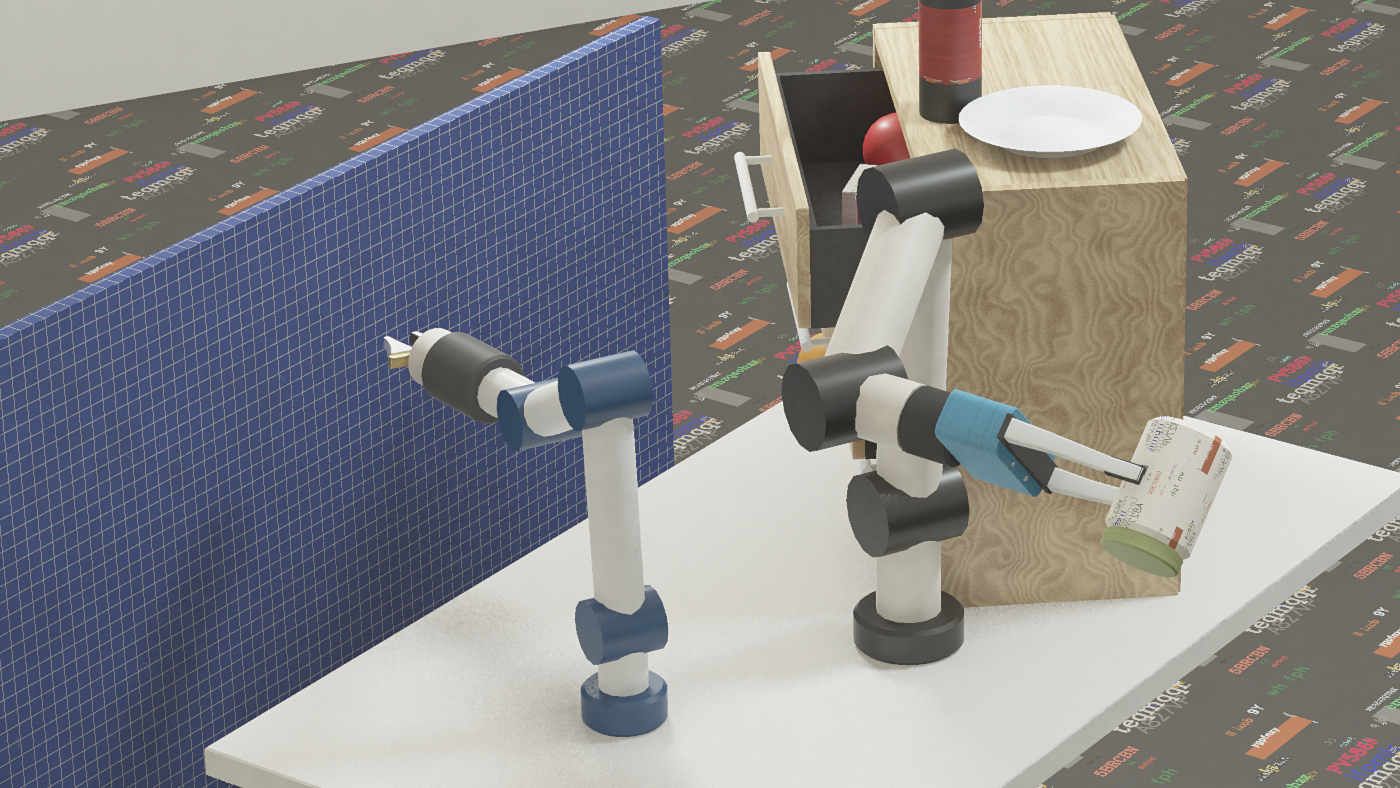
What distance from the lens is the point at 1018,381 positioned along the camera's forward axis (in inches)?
177.27

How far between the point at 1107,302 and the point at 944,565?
304 millimetres

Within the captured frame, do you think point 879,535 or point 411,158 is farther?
point 411,158

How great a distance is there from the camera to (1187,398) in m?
6.972

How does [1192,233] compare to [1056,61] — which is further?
[1192,233]

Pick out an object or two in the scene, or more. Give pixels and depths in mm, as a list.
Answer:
- plate [1050,120]: 4569 mm

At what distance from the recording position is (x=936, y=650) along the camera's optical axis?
4.487 meters

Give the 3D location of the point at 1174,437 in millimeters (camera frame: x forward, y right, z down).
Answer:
(4032, 397, 36)

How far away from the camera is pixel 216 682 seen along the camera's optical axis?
4.864m

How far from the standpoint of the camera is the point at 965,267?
175.24 inches

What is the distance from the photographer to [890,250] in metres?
4.260

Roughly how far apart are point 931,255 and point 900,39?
561 mm

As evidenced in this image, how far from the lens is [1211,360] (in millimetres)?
7092

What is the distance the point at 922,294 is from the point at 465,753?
58.4 cm

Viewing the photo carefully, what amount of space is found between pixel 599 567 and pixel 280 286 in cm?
63.1

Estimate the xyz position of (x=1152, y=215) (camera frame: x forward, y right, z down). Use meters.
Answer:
(4.443, 0.417, -0.164)

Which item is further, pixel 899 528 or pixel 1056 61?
pixel 1056 61

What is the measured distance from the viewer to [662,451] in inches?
213.66
